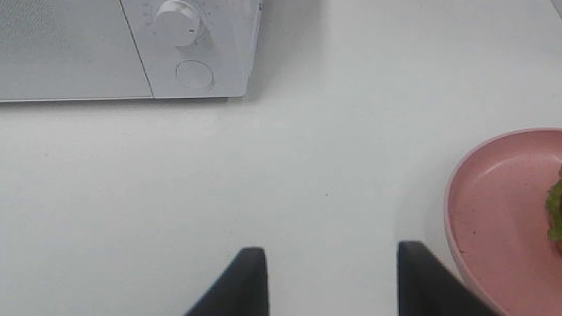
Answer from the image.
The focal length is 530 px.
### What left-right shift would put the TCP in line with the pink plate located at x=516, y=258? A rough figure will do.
15 centimetres to the right or so.

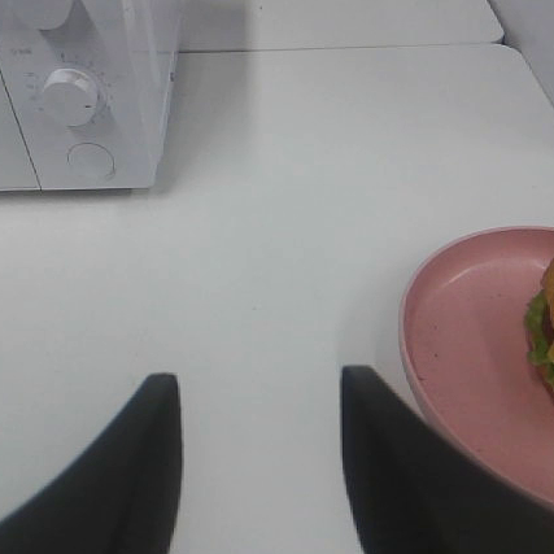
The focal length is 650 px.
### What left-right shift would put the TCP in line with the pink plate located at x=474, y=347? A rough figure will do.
15 centimetres to the right or so.

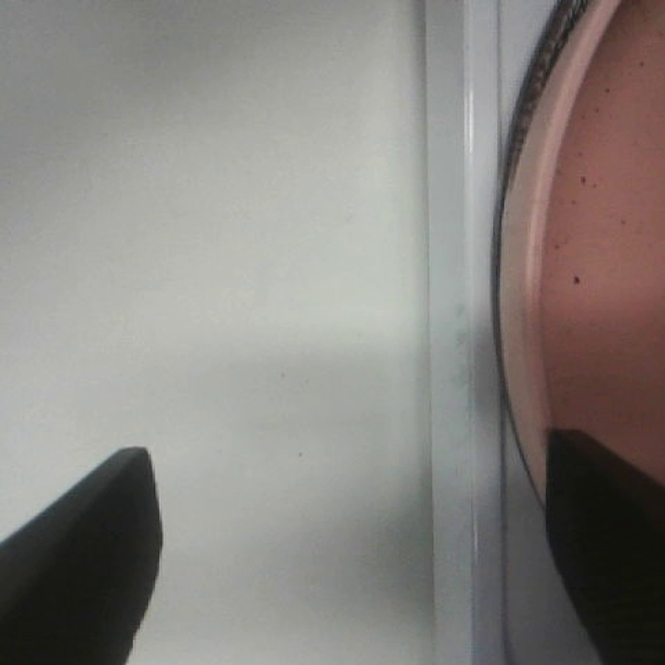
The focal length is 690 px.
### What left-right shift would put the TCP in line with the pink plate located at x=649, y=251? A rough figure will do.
7 centimetres to the right or so.

